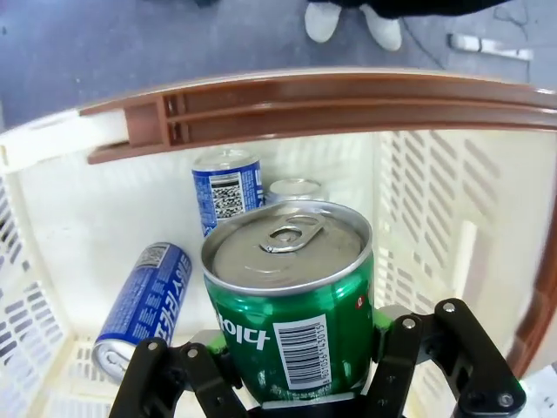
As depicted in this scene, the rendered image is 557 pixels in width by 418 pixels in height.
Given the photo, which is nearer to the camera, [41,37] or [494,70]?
[41,37]

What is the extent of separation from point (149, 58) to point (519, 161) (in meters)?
1.121

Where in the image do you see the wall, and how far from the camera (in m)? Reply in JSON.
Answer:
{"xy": [104, 200], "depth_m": 0.261}

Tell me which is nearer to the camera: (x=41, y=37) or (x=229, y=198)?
(x=229, y=198)

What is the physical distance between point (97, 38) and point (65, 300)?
1.038 meters

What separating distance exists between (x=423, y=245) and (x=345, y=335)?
13.6 centimetres

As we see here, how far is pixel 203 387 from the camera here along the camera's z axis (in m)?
0.088

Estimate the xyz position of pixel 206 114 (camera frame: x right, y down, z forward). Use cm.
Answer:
(-1.5, -2.0, 6.1)

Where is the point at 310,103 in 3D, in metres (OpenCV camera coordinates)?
(0.006, -0.022, 0.061)

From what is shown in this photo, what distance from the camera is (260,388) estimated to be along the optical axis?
10.2 cm

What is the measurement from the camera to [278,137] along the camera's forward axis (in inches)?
2.53

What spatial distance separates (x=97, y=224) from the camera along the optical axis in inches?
10.55

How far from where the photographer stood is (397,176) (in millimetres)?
241

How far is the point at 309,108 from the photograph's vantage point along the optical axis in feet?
0.204

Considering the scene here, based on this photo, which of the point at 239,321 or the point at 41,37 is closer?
the point at 239,321

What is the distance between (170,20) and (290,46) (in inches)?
16.82

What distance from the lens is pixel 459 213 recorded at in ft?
0.516

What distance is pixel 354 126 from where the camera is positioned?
0.064 m
